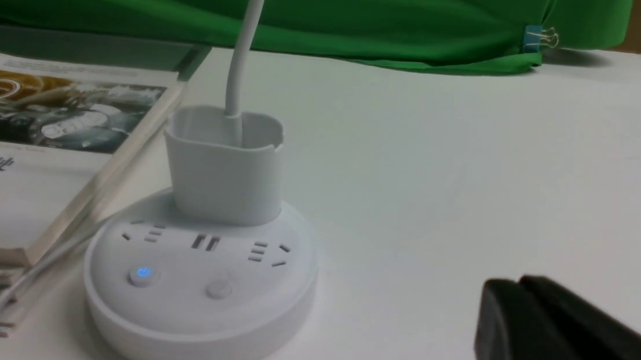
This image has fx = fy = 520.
The distance from the camera to the clip seen at (x=541, y=39) is 61.9 cm.
The distance from the camera to the point at (x=483, y=11) is 61.1 cm.
The distance from the camera to the point at (x=24, y=359) is 26.5 cm.
The distance from the camera to the point at (x=165, y=340) is 25.3 cm.
The distance from the camera to the point at (x=533, y=10) is 60.4 cm.
